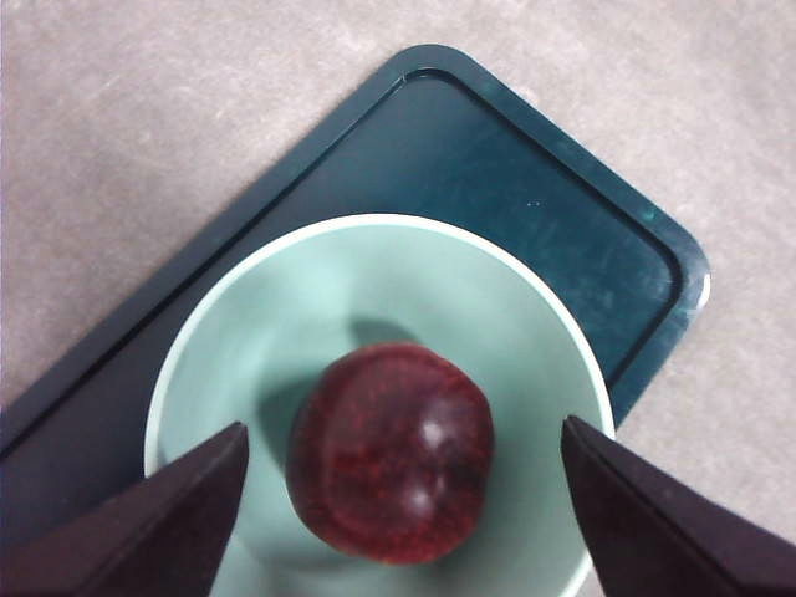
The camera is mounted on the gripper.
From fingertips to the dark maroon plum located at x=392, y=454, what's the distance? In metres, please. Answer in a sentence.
That's about 0.030 m.
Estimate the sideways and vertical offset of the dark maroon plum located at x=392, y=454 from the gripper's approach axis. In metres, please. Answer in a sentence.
The alignment correction needed for the dark maroon plum located at x=392, y=454 in the gripper frame is 0.005 m left and 0.021 m down.
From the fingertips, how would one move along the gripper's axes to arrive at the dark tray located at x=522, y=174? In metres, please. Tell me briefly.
Looks like 0.048 m right, 0.036 m up and 0.140 m forward.
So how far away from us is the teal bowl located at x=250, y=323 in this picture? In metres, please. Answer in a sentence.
The teal bowl located at x=250, y=323 sits about 0.184 m away.
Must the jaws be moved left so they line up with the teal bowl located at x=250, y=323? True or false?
True.
